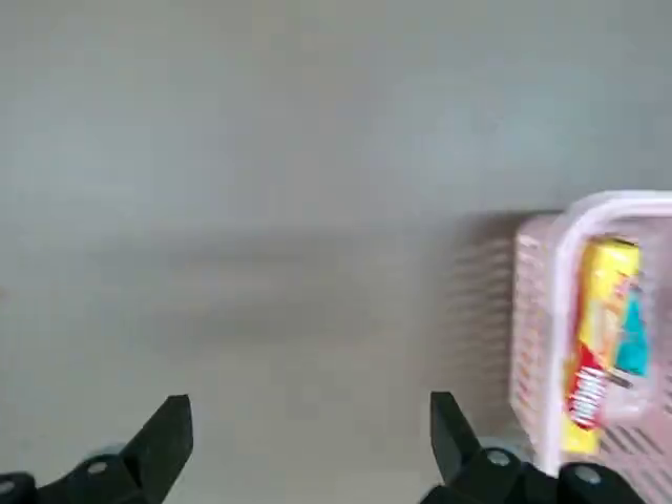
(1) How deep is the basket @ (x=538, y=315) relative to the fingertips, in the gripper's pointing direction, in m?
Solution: 0.177
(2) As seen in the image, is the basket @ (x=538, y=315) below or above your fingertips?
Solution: above
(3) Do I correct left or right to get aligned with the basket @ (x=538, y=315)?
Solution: right
